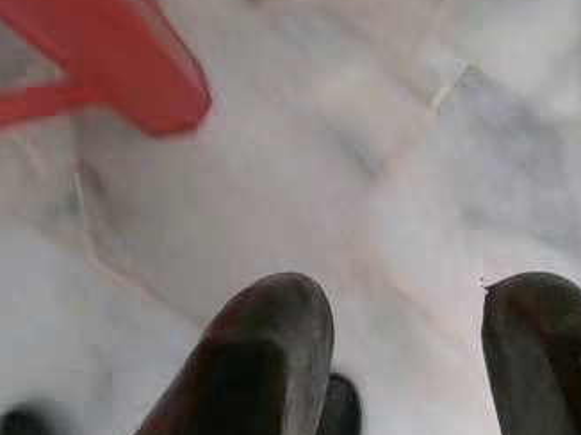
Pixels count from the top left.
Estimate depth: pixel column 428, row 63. Roughly 26.2 inches
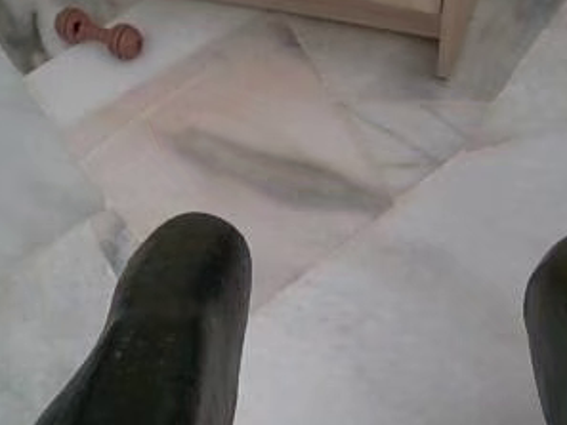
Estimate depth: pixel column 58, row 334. Roughly 28.8 inches
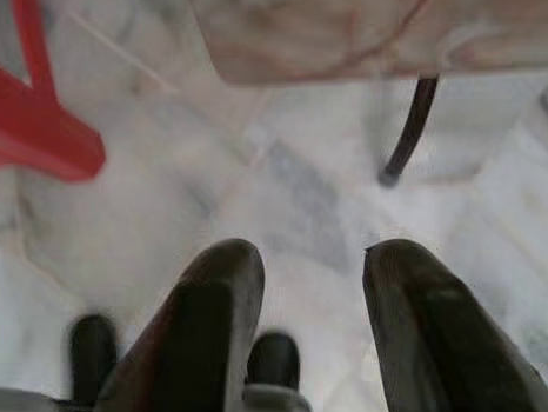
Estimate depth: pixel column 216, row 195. Roughly 25.9 inches
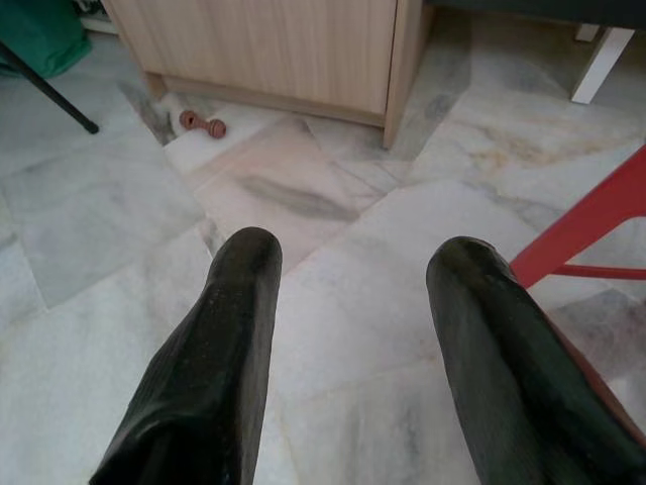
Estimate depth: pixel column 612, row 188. Roughly 13.9 inches
